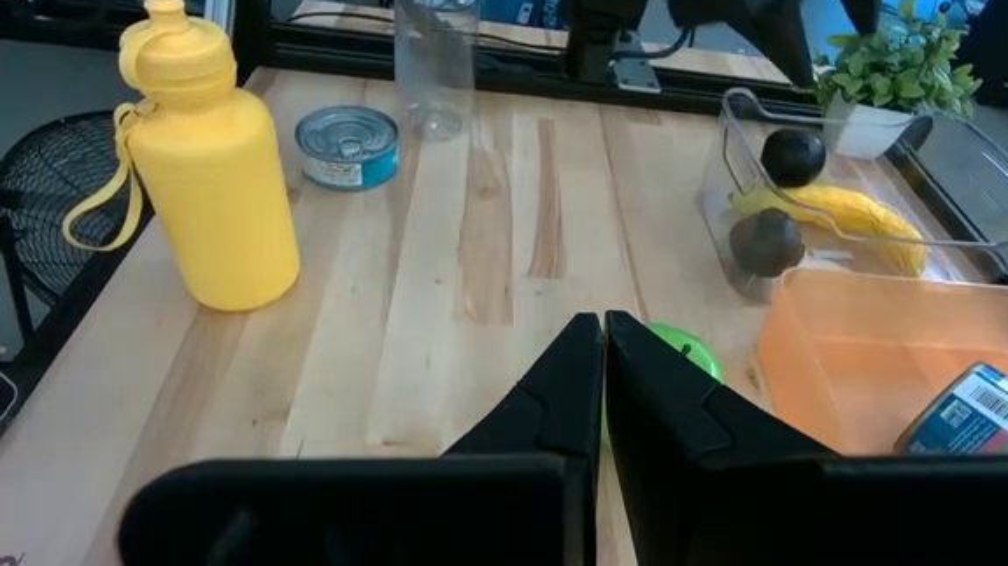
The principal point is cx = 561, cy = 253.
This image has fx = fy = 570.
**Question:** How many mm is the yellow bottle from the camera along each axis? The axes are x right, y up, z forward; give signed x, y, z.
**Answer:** [-188, 58, 294]

